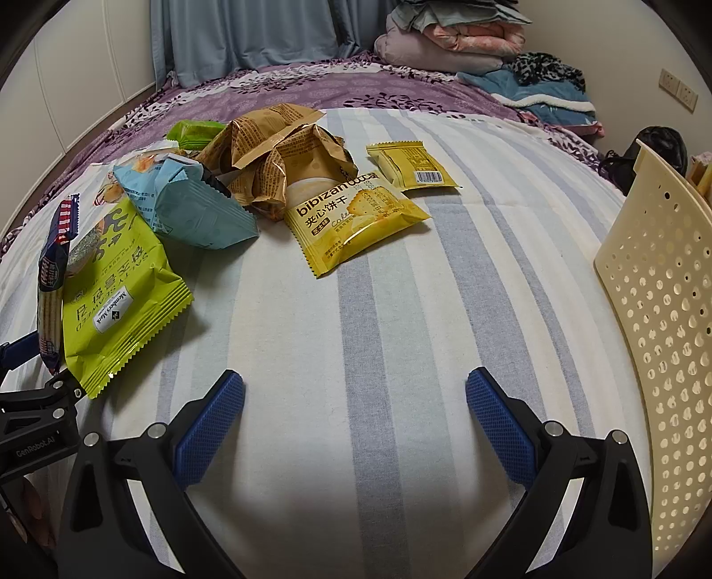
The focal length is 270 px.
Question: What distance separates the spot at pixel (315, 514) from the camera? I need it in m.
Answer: 0.077

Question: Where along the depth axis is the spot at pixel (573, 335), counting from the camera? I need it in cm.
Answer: 11.9

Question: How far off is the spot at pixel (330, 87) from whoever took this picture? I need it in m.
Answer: 0.649

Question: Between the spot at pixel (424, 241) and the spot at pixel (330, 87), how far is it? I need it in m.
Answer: 0.771

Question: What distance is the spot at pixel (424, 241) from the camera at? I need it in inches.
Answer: 6.2

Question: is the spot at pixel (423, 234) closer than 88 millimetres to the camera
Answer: No.

